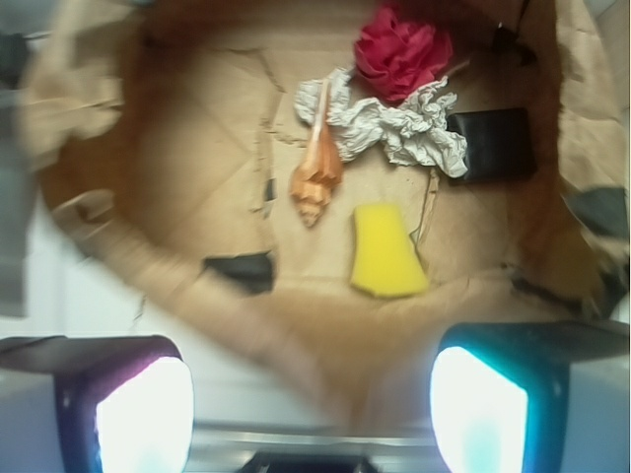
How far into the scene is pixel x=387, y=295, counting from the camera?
Approximately 18.4 cm.
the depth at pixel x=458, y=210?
Somewhere near 20.2 cm.
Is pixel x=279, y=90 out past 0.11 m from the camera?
Yes.
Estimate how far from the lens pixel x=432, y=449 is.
I'd say 20.0 cm.
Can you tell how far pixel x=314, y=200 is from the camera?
Estimated at 18.9 cm.
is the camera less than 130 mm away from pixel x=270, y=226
No.
